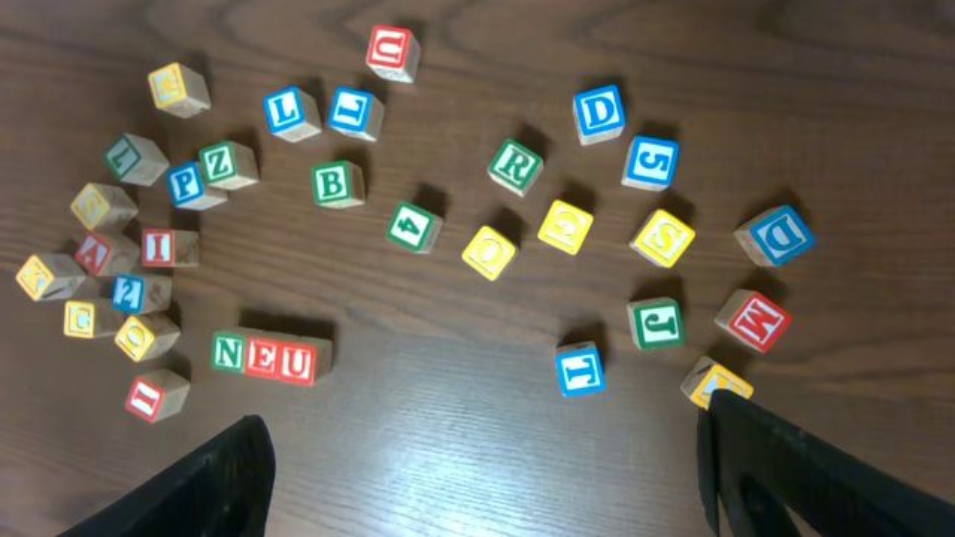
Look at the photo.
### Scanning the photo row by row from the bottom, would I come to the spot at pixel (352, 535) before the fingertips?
Yes.

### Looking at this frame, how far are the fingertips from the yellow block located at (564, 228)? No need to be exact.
roughly 10 inches

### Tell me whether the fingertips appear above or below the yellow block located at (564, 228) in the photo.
In the photo, the fingertips are below the yellow block located at (564, 228).

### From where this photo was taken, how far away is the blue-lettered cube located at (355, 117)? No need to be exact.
It's about 14 inches away.

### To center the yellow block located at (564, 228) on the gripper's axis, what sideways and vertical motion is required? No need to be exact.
Move the gripper 2 inches to the right and 2 inches down.

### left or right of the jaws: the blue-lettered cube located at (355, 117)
Looks like left.

